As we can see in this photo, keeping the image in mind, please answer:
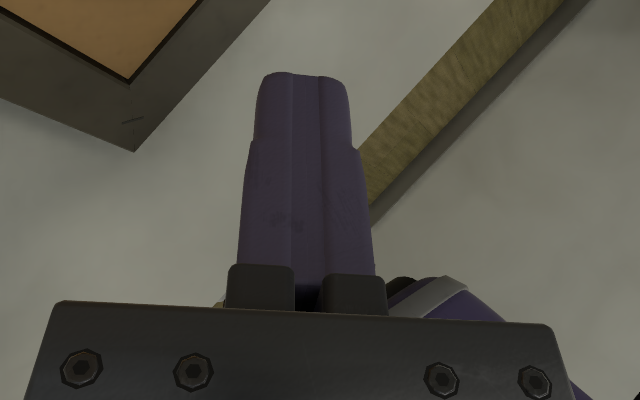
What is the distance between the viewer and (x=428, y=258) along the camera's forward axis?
7.299 feet

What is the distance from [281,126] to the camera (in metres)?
0.108

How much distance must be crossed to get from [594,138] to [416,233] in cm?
77.6

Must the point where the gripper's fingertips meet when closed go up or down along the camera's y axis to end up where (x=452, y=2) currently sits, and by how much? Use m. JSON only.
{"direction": "up", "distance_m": 0.059}

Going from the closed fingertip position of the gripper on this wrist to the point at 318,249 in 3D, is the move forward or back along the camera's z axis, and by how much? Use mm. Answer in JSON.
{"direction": "back", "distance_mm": 37}

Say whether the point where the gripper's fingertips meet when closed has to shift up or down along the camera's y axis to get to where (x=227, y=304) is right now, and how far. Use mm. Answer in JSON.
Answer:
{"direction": "down", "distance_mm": 40}

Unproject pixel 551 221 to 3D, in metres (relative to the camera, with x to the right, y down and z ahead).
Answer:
(0.888, 0.083, 2.036)

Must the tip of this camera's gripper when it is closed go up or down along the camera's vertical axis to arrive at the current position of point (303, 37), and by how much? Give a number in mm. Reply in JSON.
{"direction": "up", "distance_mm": 32}

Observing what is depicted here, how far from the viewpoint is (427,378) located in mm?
68

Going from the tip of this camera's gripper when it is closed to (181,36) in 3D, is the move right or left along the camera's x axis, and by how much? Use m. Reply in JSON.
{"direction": "left", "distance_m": 0.030}

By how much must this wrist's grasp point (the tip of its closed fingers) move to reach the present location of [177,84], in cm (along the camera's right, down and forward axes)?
(-3.4, -0.7, 1.5)

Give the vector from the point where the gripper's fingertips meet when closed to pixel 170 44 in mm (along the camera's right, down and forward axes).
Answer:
(-33, -15, 5)

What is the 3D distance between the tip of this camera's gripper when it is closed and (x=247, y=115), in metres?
0.067

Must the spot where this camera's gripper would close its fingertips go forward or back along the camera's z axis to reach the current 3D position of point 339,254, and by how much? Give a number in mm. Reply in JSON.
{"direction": "back", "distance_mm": 38}

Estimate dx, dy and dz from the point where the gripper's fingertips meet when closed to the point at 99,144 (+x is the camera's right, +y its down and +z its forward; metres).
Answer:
(-0.061, 0.007, 0.030)

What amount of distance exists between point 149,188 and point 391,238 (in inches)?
85.22

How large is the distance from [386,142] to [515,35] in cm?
66.7

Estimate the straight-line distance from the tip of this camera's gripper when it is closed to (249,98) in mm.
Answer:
62

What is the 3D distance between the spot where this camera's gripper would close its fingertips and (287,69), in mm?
64

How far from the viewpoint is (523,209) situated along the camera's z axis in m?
2.088
